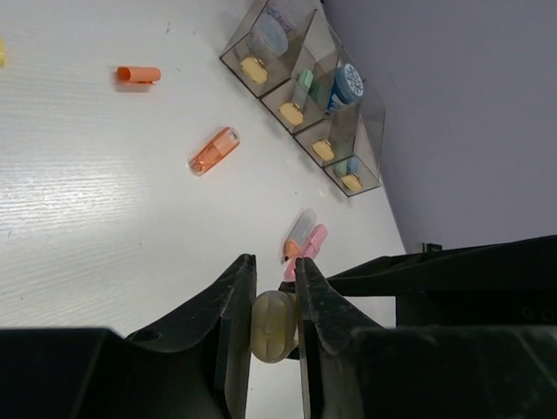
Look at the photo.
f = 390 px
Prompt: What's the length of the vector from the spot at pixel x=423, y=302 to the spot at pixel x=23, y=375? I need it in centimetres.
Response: 19.7

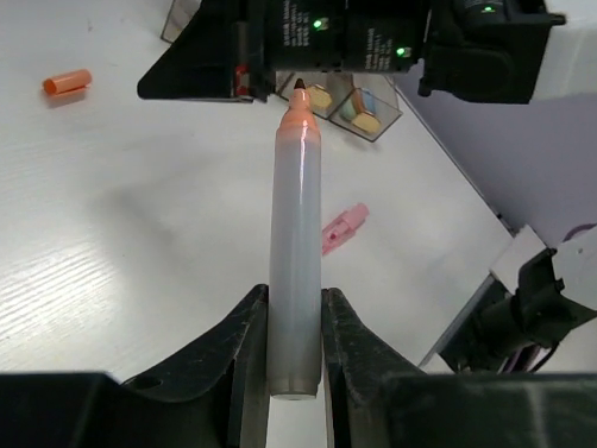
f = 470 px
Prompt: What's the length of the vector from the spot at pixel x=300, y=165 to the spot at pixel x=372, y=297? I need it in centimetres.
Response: 40.9

